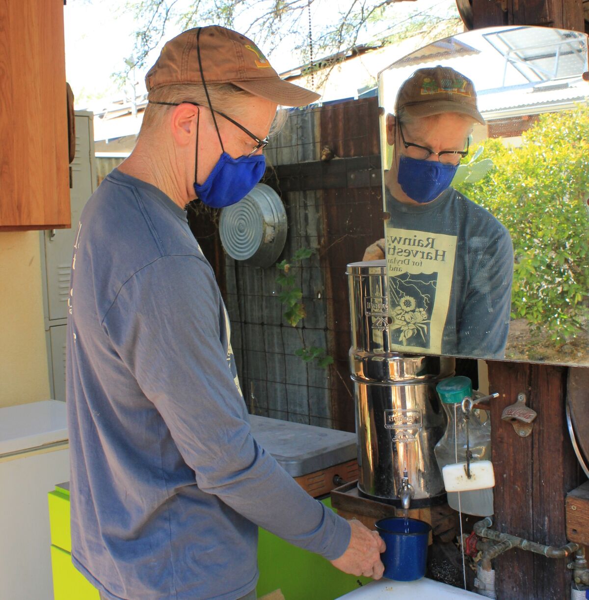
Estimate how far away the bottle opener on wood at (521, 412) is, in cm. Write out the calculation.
Endpoints: (504, 408), (530, 434)
Physical size ≈ 8.4 cm
Apparent size = √((530 - 504)² + (434 - 408)²) = 37 px
Focal length ≈ 680 px
Distance = focal length · physical size / apparent size = 680 · 8.4 / 37 = 154.4 cm
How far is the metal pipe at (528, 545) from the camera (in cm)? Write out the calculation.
Endpoints: (474, 523), (573, 553)
Physical size ≈ 23.3 cm
Apparent size = √((573 - 474)² + (553 - 523)²) = 103 px
Distance = focal length · physical size / apparent size = 680 · 23.3 / 103 = 153.8 cm
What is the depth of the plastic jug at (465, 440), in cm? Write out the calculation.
Endpoints: (459, 376), (465, 514)
Physical size ≈ 33.9 cm
Apparent size = √((465 - 459)² + (514 - 376)²) = 138 px
Distance = focal length · physical size / apparent size = 680 · 33.9 / 138 = 167.0 cm
